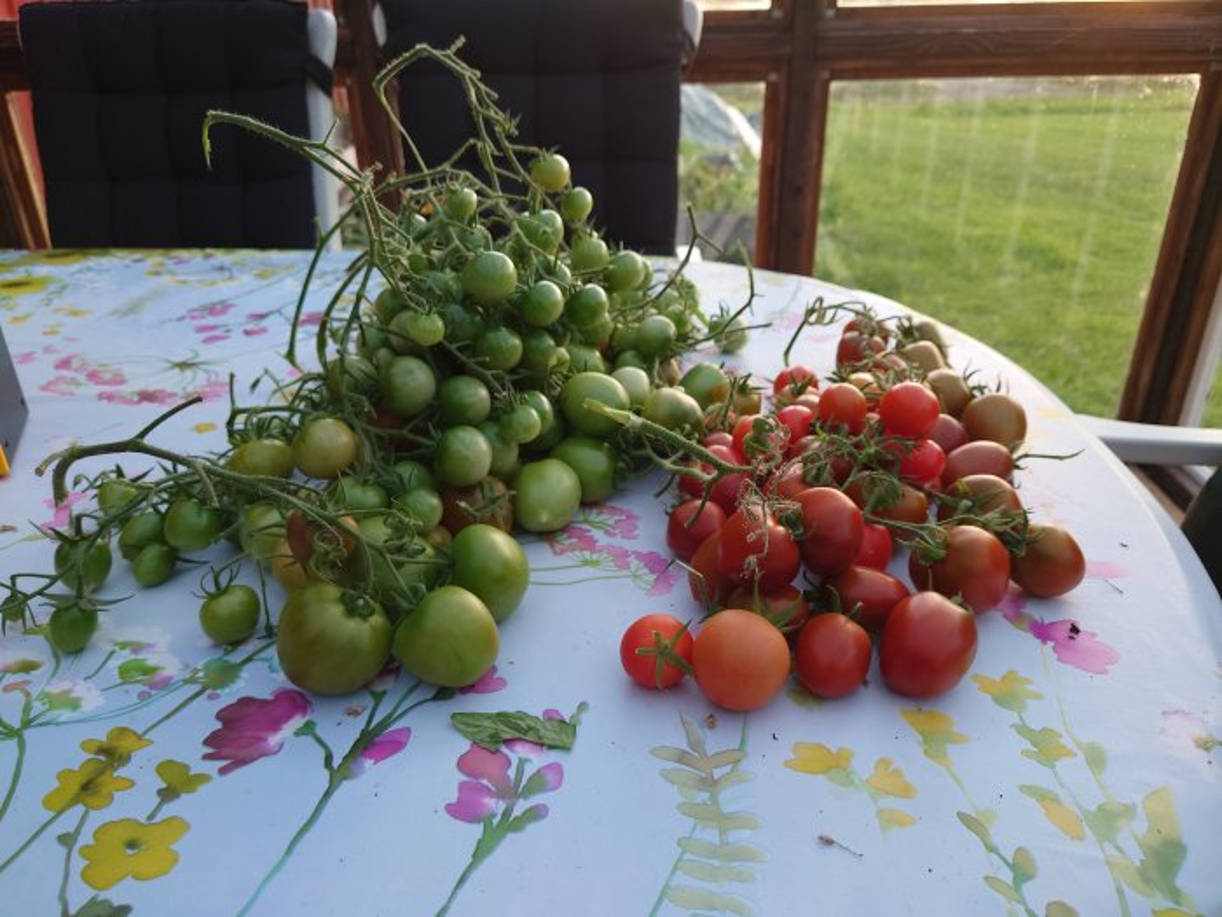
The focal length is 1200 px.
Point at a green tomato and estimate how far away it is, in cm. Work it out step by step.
Position in the image: (332, 640)
Edge pixels: (276, 629), (390, 648)
Size in the image = sqrt((390 - 276)^2 + (648 - 629)^2) = 116 px
Physical size ≈ 4.9 cm
Depth = focal length * physical size / size in the image = 1200 * 4.9 / 116 = 50.7 cm
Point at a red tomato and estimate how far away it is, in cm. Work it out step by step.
Position in the image: (926, 645)
Edge pixels: (899, 692), (952, 601)
Size in the image = sqrt((952 - 899)^2 + (692 - 601)^2) = 105 px
Physical size ≈ 4.5 cm
Depth = focal length * physical size / size in the image = 1200 * 4.5 / 105 = 51.4 cm
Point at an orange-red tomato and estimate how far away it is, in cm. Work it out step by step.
Position in the image: (741, 659)
Edge pixels: (725, 610), (755, 708)
Size in the image = sqrt((755 - 725)^2 + (708 - 610)^2) = 102 px
Physical size ≈ 4.3 cm
Depth = focal length * physical size / size in the image = 1200 * 4.3 / 102 = 50.6 cm
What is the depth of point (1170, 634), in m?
0.559
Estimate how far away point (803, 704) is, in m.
0.522
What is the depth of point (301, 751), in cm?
49.5
